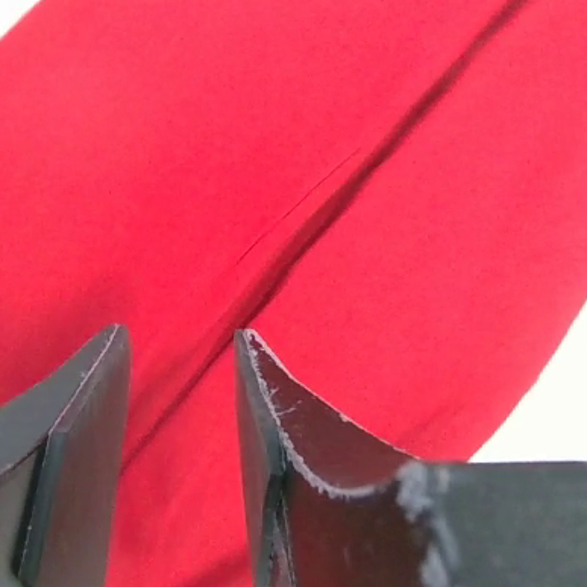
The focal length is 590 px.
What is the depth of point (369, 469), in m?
0.067
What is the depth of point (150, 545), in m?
0.215
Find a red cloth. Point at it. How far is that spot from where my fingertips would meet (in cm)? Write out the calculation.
Where the fingertips would meet: at (180, 340), depth ≈ 14.8 cm
Red cloth: at (360, 117), depth ≈ 22.3 cm
Ahead = object depth - fingertip depth = 22.3 - 14.8 = 7.5 cm
Right of the fingertips ≈ 6.4 cm
Down from the fingertips ≈ -7.2 cm
Straight-line distance = √(ahead² + right² + down²) = √(7.5² + 6.4² + (-7.2)²) = 12.2 cm
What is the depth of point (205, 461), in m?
0.217
